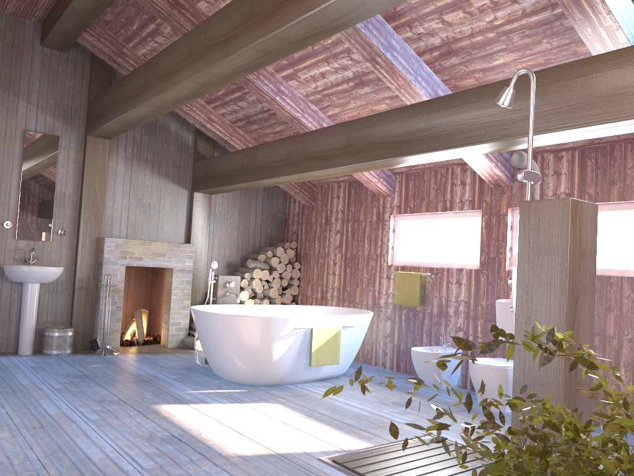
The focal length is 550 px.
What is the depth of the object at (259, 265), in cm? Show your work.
Edges: (246, 263), (270, 266)
True size ≈ 32.1 cm
Size in pixels = √((270 - 246)² + (266 - 263)²) = 24 px
Distance = focal length · true size / size in pixels = 550 · 32.1 / 24 = 735.6 cm
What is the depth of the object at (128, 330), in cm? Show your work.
Edges: (134, 317), (122, 339)
True size ≈ 32.5 cm
Size in pixels = √((134 - 122)² + (339 - 317)²) = 25 px
Distance = focal length · true size / size in pixels = 550 · 32.5 / 25 = 715.0 cm
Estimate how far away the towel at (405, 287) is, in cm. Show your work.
Edges: (407, 272), (407, 306)
True size ≈ 36.6 cm
Size in pixels = 306 - 272 = 34 px
Distance = focal length · true size / size in pixels = 550 · 36.6 / 34 = 592.1 cm
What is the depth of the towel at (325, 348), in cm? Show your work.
Edges: (325, 326), (325, 365)
True size ≈ 35.8 cm
Size in pixels = 365 - 326 = 39 px
Distance = focal length · true size / size in pixels = 550 · 35.8 / 39 = 504.9 cm
